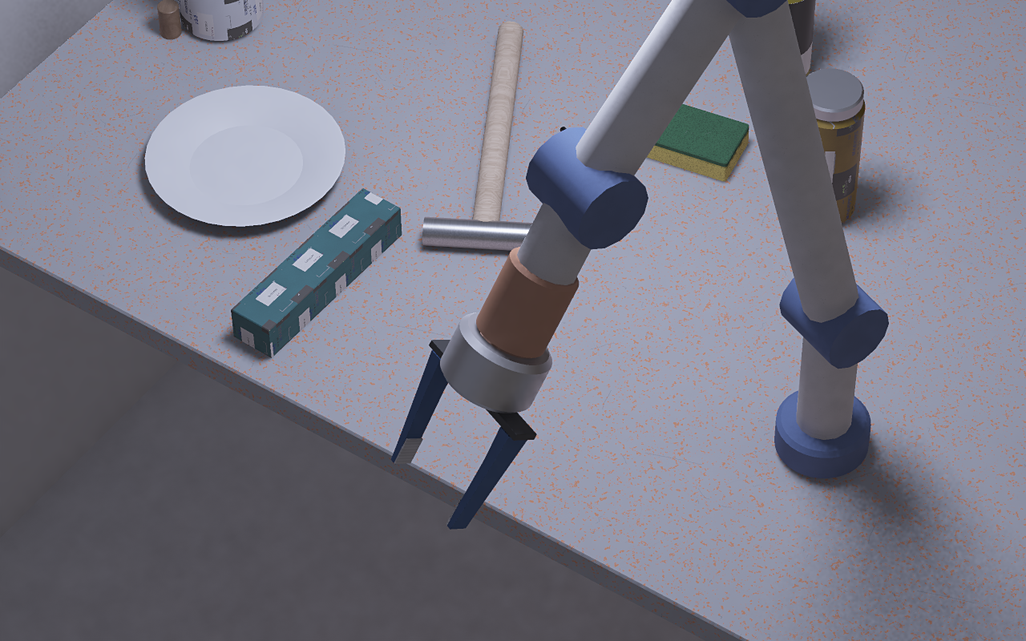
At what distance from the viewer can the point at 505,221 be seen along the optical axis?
9.252 feet

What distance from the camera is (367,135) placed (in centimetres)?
293.2

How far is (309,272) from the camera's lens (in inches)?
108.77

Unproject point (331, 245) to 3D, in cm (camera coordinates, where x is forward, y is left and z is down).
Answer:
(278.4, 16.3, -6.7)

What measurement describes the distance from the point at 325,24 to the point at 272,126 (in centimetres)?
15.5

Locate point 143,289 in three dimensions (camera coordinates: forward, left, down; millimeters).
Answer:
(2801, 334, -28)

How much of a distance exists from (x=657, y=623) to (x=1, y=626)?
76.0cm

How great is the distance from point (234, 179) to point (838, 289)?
2.199 feet

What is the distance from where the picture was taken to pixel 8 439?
141.55 inches

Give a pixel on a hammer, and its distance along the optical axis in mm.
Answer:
[490, 163], 2869 mm

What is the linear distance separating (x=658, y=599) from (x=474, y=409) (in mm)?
255

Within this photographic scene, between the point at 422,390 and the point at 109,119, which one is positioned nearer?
the point at 422,390

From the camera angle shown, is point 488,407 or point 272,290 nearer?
point 488,407

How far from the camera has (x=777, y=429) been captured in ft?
8.664

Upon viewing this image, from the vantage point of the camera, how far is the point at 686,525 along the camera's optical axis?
2611 millimetres

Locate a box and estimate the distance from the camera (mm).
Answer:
[316,272], 2762 mm

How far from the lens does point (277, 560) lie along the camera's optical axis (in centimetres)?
364.8

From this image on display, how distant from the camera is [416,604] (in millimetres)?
3602

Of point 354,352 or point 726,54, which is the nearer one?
point 354,352
